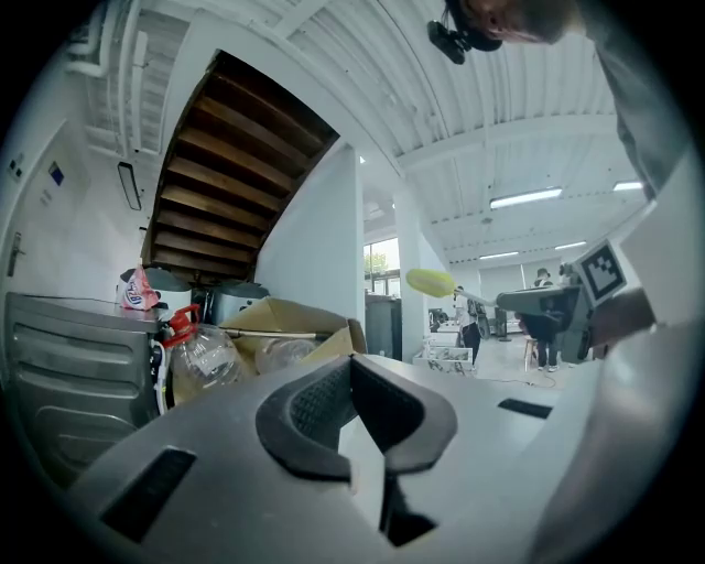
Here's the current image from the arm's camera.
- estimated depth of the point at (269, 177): 52.5 inches
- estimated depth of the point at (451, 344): 67.4 inches
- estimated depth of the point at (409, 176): 75.7 inches
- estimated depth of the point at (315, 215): 59.4 inches
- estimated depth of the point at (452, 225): 120.0 inches
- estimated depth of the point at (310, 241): 58.6 inches
